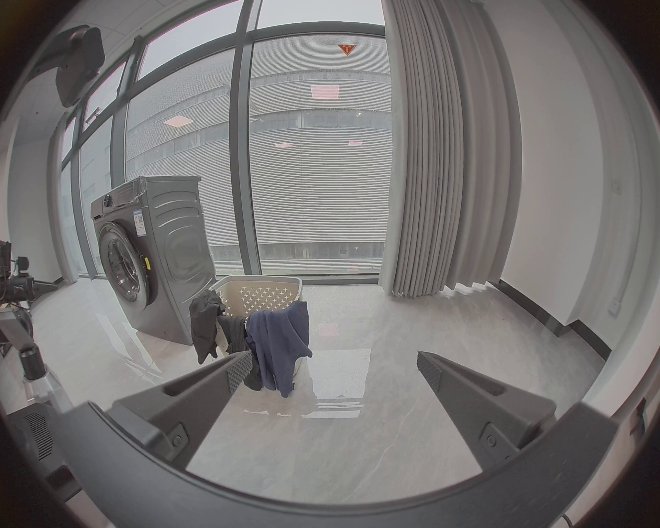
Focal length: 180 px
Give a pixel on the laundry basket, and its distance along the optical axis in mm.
265,291, 772 mm
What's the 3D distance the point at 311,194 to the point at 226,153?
713 mm.
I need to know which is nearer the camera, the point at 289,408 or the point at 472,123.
The point at 289,408.
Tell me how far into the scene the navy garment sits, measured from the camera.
516 mm.
